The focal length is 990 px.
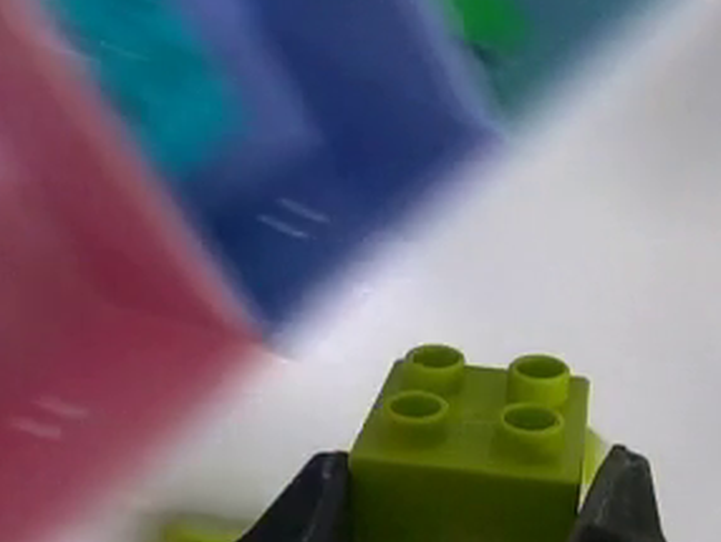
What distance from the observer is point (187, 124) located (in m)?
0.231

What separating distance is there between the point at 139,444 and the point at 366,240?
69 millimetres

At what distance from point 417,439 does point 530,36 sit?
0.587 feet

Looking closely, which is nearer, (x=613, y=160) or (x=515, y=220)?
(x=515, y=220)

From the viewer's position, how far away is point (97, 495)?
0.637 feet

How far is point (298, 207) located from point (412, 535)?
0.133m

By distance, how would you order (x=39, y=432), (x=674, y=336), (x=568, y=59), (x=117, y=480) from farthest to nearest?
1. (x=674, y=336)
2. (x=568, y=59)
3. (x=39, y=432)
4. (x=117, y=480)

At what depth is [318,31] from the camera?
260 mm

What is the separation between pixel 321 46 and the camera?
0.863 feet

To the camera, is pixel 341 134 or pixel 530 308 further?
pixel 530 308

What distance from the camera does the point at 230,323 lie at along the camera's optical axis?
21.3cm

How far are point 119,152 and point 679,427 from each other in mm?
266

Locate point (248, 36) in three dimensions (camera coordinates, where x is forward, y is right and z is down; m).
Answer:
(0.265, -0.029, -0.060)

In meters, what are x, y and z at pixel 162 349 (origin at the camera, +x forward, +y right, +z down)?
(0.225, -0.044, 0.018)

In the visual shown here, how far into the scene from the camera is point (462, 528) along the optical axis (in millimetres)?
134

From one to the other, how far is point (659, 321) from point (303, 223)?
17.4 centimetres

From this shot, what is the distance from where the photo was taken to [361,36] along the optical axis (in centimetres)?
25.3

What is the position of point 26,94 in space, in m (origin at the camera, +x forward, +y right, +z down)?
(0.209, -0.067, -0.035)

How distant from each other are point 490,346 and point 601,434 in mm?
65

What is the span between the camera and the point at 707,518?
1.305ft

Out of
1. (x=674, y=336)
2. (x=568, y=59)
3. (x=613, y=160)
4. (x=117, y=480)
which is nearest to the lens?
(x=117, y=480)

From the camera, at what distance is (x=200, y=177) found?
26.2 cm

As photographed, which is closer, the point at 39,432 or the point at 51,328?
the point at 39,432
